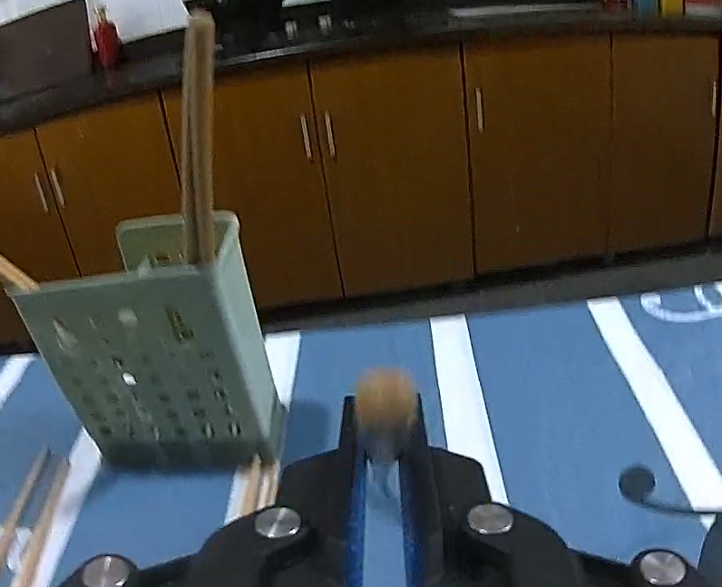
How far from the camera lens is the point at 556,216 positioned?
1.51m

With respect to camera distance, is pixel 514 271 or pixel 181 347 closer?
pixel 181 347

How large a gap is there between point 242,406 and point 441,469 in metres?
0.23

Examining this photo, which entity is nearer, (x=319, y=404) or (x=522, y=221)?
(x=319, y=404)

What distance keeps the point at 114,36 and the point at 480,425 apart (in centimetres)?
185.0

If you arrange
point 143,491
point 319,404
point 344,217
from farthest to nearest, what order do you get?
point 344,217 > point 319,404 > point 143,491

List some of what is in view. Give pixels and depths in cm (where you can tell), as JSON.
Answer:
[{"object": "pale green perforated utensil holder", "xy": [158, 362], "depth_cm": 28.8}, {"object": "dark metal hook", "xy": [637, 483], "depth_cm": 27.6}, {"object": "chopstick", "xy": [385, 398]}]

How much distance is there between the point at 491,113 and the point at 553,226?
15.27 inches

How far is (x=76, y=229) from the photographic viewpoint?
56.08 inches

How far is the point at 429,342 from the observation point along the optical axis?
16.57 inches

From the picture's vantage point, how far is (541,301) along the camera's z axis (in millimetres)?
1528

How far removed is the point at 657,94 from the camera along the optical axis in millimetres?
1327

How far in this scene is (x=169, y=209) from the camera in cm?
142.1

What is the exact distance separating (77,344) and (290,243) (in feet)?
4.04

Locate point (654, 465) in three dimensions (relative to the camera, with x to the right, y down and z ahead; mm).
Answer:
(171, 103, 284)

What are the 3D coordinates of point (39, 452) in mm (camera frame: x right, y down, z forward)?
(-239, 119, 353)

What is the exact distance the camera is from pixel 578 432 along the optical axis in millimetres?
320

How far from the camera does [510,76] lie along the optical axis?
1.30m
